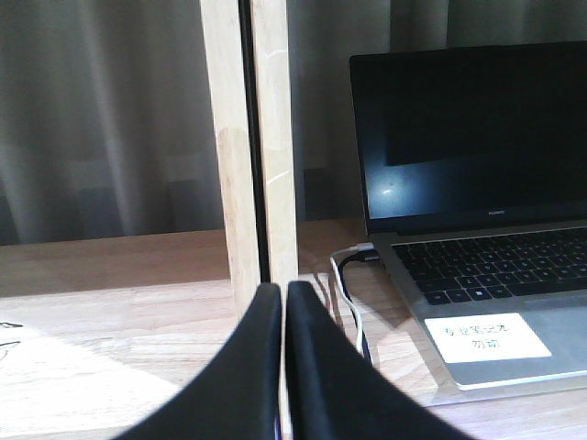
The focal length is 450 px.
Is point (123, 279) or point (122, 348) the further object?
point (123, 279)

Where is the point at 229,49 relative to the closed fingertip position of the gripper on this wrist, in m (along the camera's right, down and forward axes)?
(-0.026, -0.104, 0.099)

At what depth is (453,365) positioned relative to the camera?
1.053ft

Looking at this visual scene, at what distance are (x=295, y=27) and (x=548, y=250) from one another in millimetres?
376

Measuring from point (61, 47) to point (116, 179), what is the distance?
0.566ft

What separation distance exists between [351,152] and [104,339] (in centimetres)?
38.8

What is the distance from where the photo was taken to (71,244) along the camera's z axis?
20.93 inches

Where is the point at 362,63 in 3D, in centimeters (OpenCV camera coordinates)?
(9.2, -15.7, 51.9)

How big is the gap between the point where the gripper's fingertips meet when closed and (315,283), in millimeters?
327

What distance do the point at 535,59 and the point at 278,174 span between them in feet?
1.406

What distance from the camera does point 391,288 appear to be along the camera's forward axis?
1.395ft

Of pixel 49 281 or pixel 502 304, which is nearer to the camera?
pixel 502 304

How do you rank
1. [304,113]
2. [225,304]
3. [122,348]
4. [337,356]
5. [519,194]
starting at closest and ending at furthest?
[337,356], [122,348], [225,304], [519,194], [304,113]

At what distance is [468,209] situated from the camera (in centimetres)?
50.9

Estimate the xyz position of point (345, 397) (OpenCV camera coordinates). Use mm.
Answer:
(9, 30, 69)

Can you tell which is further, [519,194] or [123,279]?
[519,194]

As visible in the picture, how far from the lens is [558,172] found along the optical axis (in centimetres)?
51.6

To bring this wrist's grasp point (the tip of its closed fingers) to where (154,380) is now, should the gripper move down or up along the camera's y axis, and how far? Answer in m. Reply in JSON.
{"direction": "down", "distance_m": 0.101}

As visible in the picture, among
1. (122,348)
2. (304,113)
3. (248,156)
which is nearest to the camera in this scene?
(248,156)

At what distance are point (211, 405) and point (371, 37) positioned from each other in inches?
22.42

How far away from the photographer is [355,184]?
63.6 cm

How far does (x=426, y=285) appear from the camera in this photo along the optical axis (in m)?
0.409

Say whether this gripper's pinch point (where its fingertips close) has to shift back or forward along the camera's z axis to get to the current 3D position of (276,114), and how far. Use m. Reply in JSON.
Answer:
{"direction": "forward", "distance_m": 0.117}

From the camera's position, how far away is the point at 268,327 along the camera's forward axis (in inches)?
3.61

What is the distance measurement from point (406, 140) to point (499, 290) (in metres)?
0.189

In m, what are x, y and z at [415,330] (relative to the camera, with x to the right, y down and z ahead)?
(0.107, 0.106, 0.369)

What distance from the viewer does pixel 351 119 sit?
0.604 metres
